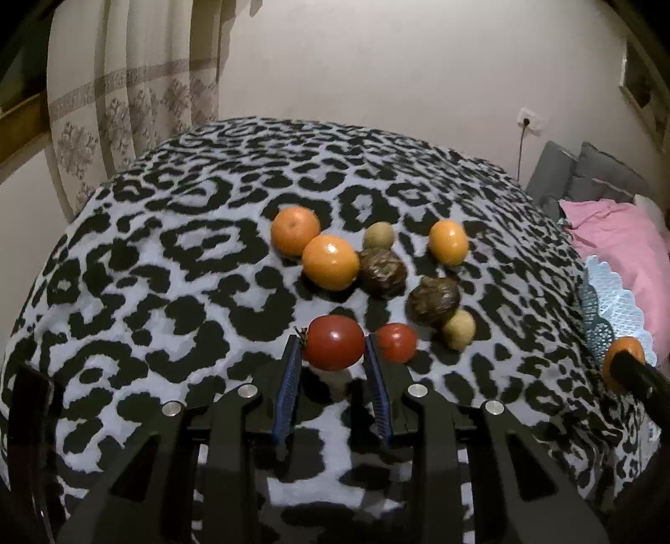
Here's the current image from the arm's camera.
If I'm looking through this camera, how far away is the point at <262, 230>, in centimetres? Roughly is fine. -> Roughly 22 cm from the viewpoint.
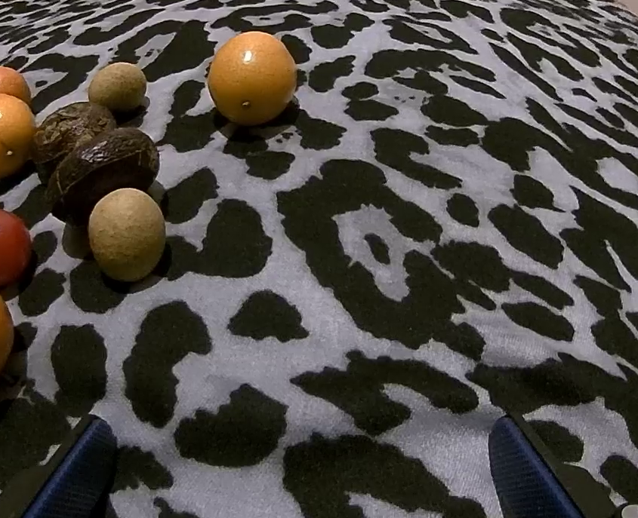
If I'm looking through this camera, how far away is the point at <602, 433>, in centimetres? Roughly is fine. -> Roughly 10 cm from the viewpoint.
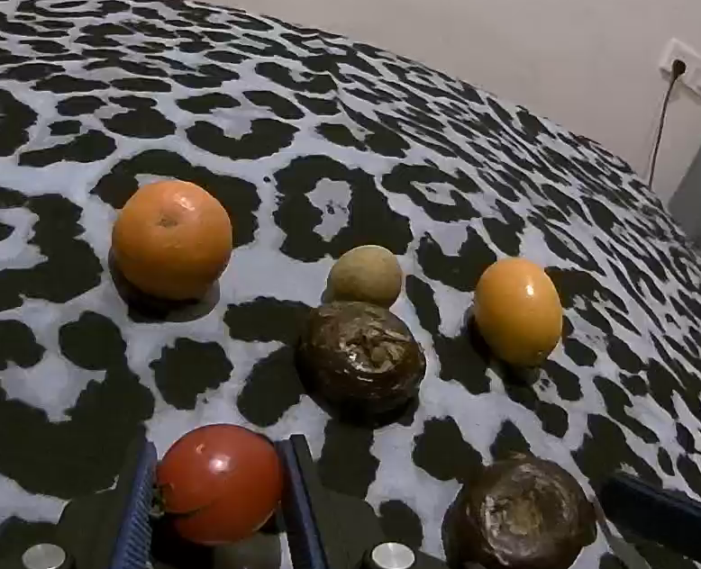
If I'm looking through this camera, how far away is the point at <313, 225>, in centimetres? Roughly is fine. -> Roughly 24 cm from the viewpoint.
